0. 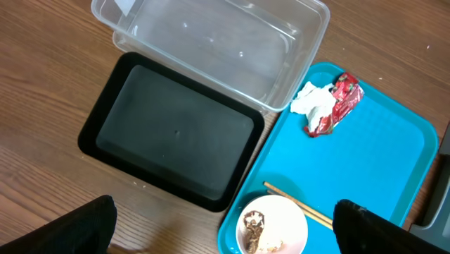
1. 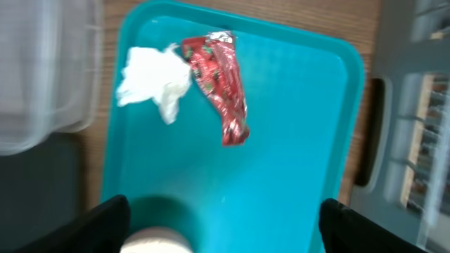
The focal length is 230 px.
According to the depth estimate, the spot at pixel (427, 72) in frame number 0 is 46.7cm from the camera.
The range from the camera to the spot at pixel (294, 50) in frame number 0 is 43.7cm.
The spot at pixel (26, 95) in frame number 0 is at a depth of 39.7cm.
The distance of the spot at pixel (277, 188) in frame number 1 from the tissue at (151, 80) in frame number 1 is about 21.4cm.
